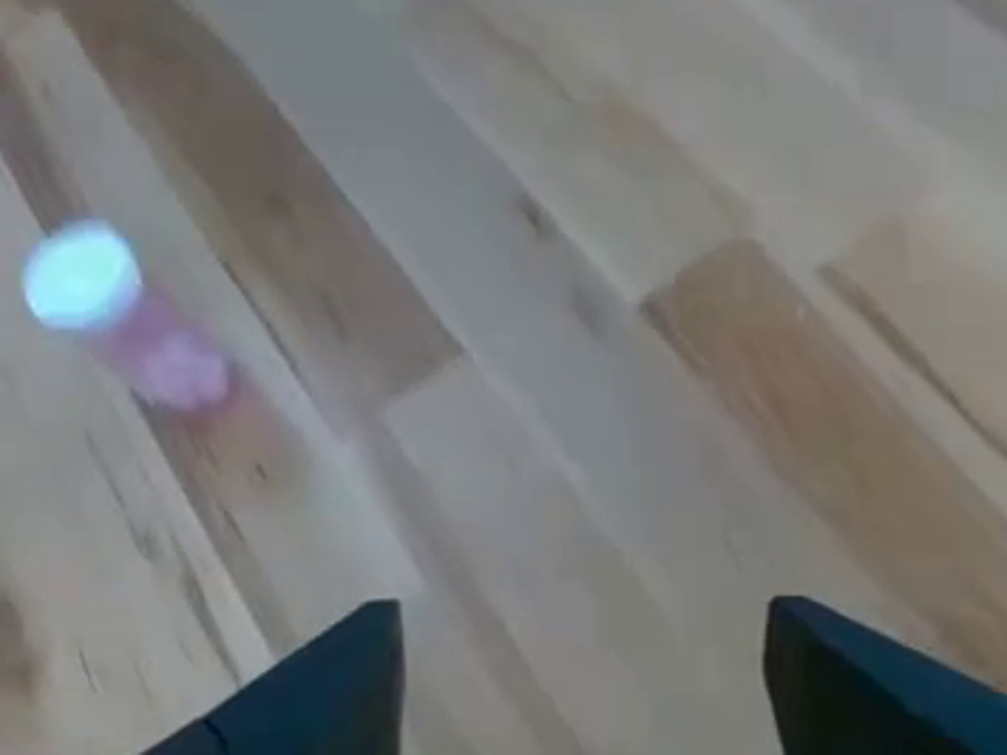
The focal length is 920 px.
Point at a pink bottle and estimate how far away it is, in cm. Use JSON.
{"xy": [92, 302], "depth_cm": 21.3}
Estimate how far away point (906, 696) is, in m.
0.078
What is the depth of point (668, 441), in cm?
24.1
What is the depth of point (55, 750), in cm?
24.2
